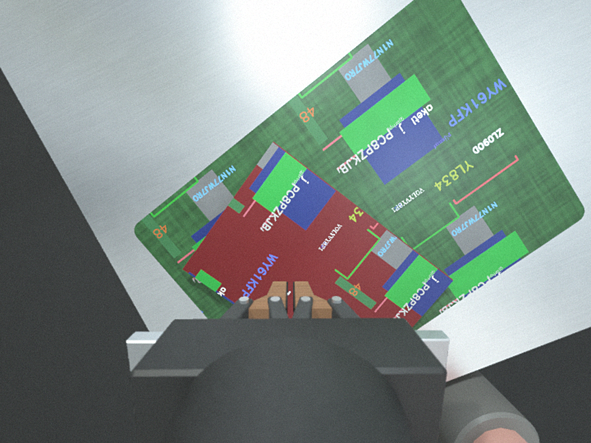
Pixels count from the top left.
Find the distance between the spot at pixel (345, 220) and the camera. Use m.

0.219

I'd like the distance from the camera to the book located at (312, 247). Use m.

0.222

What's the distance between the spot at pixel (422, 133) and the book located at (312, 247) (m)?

0.146

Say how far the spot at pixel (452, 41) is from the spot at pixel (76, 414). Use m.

2.016

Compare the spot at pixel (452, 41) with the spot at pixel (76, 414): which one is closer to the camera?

spot at pixel (452, 41)

